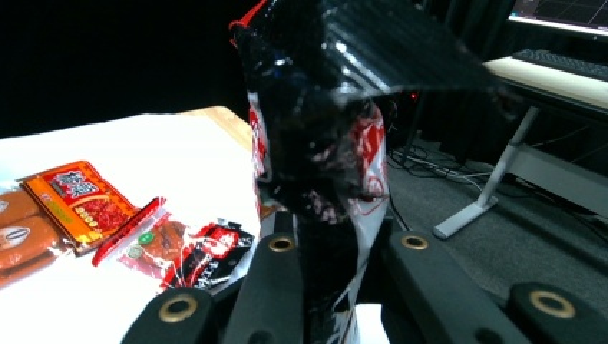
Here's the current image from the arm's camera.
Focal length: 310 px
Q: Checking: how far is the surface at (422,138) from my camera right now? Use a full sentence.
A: The z-distance from the camera to the surface at (422,138) is 215.2 cm.
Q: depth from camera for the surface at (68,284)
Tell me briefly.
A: The surface at (68,284) sits 32.2 cm from the camera.
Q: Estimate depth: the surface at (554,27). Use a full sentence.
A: Along the camera's viewing axis, the surface at (554,27) is 115.2 cm out.
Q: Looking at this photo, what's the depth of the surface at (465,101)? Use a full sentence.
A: The camera is separated from the surface at (465,101) by 185.2 cm.
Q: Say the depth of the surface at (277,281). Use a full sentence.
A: The image puts the surface at (277,281) at a depth of 6.1 cm.
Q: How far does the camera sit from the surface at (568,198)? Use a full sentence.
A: From the lens, the surface at (568,198) is about 131.8 cm away.
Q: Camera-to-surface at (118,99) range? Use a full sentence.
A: The distance between the camera and the surface at (118,99) comes out to 118.3 cm.
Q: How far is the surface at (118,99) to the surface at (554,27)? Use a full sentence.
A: Between the surface at (118,99) and the surface at (554,27), the distance is 166.1 cm.
